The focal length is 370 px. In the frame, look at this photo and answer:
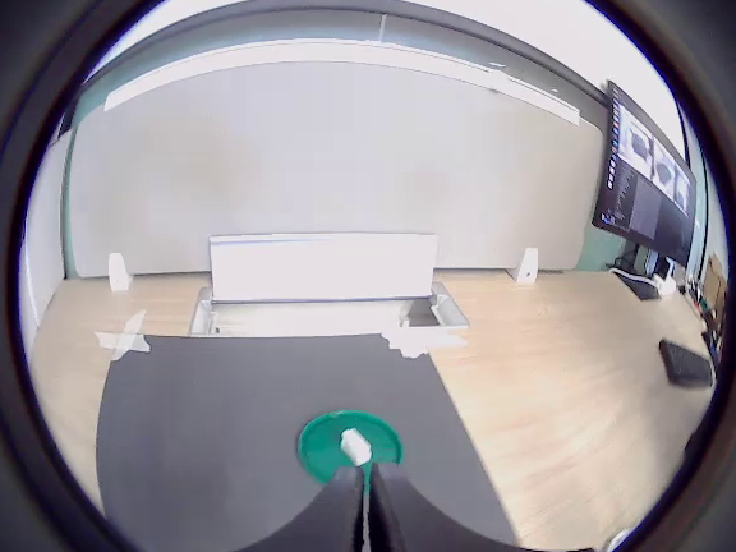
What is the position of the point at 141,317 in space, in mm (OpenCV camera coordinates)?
(-307, 53, 379)

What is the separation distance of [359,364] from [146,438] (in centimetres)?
25.6

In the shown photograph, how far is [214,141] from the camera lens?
0.375 meters

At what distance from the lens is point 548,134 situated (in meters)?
0.455

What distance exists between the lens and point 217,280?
45.6 cm

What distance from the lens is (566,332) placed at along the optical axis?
0.446m

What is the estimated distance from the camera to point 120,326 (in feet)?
1.154

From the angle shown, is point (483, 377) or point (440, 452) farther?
point (483, 377)

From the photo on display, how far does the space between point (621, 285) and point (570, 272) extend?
173 millimetres

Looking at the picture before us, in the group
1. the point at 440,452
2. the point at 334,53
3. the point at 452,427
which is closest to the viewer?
the point at 440,452

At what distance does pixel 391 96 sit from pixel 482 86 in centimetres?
13.4

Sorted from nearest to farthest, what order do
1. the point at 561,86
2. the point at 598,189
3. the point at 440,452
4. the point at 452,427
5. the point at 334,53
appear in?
the point at 440,452, the point at 452,427, the point at 334,53, the point at 561,86, the point at 598,189

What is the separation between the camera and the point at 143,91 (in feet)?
0.949

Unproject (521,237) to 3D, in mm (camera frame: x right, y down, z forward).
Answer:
(251, -65, 546)

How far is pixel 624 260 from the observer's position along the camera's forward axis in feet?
2.304

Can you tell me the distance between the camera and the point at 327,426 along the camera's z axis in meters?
0.287

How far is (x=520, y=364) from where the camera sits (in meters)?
0.382

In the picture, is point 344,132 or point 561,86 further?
point 561,86

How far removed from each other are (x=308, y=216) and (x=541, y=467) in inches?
16.00

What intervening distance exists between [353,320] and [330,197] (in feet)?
0.530

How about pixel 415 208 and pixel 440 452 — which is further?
pixel 415 208

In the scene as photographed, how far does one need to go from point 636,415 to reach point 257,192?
23.15 inches

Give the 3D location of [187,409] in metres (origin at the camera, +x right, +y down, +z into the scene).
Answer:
(-0.174, 0.125, 0.274)
